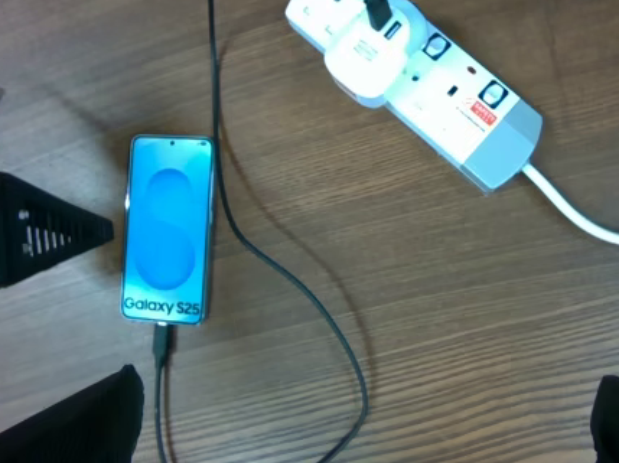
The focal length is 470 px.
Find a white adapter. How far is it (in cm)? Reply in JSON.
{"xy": [398, 67], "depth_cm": 30.5}
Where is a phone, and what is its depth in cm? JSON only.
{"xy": [172, 160], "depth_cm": 36.4}
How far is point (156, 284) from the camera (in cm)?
36.2
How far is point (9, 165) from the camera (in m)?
0.39
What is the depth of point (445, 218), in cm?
35.3
